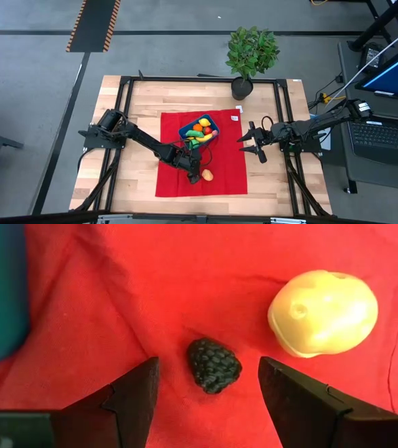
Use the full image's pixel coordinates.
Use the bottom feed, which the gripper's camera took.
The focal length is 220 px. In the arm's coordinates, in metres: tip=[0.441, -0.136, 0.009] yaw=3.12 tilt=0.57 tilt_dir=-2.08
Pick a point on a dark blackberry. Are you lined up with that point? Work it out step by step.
Dark blackberry: pixel (214, 364)
Going straight down, the gripper lands at: (201, 366)
Gap right in the picture ≈ 0.007 m
Gap up in the picture ≈ 0.001 m
Picture right, in the arm's axes = (cos(yaw), sin(yaw)) = (cos(3.12), sin(3.12)) = (-1.000, 0.022)
Picture up, in the arm's axes = (-sin(yaw), cos(yaw)) = (-0.022, -1.000)
Move = gap right * picture right + gap up * picture up = 0.007 * (-1.000, 0.022) + 0.001 * (-0.022, -1.000) = (-0.007, -0.001) m
Goal = tip + move = (0.441, -0.136) + (-0.007, -0.001) = (0.434, -0.137) m
Distance to move = sqrt((-0.007)^2 + (-0.001)^2) = 0.007 m
Lined up (within 0.02 m)? 0.007 < 0.02, so yes
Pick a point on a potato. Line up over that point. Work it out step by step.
Potato: pixel (322, 313)
Going straight down, the gripper lands at: (201, 366)
Gap right in the picture ≈ 0.051 m
Gap up in the picture ≈ 0.025 m
Picture right, in the arm's axes = (cos(yaw), sin(yaw)) = (cos(3.12), sin(3.12)) = (-1.000, 0.022)
Picture up, in the arm's axes = (-sin(yaw), cos(yaw)) = (-0.022, -1.000)
Move = gap right * picture right + gap up * picture up = 0.051 * (-1.000, 0.022) + 0.025 * (-0.022, -1.000) = (-0.052, -0.024) m
Goal = tip + move = (0.441, -0.136) + (-0.052, -0.024) = (0.389, -0.160) m
Distance to move = sqrt((-0.052)^2 + (-0.024)^2) = 0.057 m
Lined up before moving (within 0.02 m)? 0.057 >= 0.02, so no
